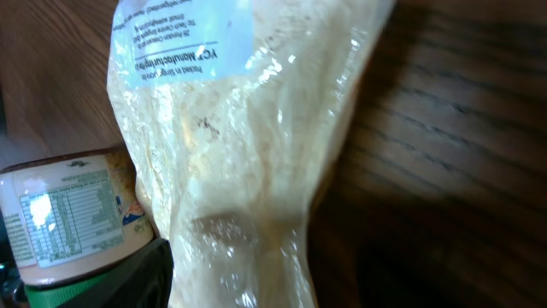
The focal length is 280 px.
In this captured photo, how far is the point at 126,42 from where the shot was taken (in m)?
0.101

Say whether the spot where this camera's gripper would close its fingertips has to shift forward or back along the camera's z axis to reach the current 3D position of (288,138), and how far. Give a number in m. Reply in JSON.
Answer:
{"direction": "back", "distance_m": 0.018}

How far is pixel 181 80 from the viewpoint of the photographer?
3.39 inches

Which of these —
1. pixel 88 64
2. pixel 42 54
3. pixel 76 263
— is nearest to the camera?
pixel 76 263

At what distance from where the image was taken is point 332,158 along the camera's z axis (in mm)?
95

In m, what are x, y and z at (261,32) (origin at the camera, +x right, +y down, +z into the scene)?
(-0.003, -0.031, 0.071)

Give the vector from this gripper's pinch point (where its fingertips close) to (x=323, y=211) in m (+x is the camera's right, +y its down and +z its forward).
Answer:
(0.020, -0.012, 0.011)

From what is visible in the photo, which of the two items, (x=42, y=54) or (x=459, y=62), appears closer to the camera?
(x=459, y=62)

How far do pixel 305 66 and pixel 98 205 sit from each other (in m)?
0.130

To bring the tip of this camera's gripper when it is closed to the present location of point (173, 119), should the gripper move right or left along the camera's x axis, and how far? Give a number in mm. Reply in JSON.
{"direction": "left", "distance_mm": 32}

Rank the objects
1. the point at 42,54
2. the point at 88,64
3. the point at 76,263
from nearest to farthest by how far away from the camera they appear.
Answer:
the point at 76,263 → the point at 88,64 → the point at 42,54

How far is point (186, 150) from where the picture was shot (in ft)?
0.298

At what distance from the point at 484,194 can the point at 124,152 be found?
173 mm

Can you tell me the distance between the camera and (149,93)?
98mm

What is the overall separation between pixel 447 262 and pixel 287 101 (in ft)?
0.222

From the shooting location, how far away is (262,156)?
0.079 meters

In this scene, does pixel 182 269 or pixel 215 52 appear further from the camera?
pixel 182 269

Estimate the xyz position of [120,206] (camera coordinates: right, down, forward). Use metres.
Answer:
(-0.081, 0.029, 0.149)

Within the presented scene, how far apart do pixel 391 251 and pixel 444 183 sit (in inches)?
1.13

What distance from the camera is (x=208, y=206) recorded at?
3.56 inches

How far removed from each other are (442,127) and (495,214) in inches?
1.06

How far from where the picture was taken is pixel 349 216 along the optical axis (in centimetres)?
9.9

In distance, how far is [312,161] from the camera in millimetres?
80

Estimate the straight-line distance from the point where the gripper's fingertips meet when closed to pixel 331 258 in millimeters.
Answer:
27

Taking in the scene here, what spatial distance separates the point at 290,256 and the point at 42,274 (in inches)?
5.00

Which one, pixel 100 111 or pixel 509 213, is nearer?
pixel 509 213

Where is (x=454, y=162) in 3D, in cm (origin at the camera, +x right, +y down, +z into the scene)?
(5.1, 0.3, 7.7)
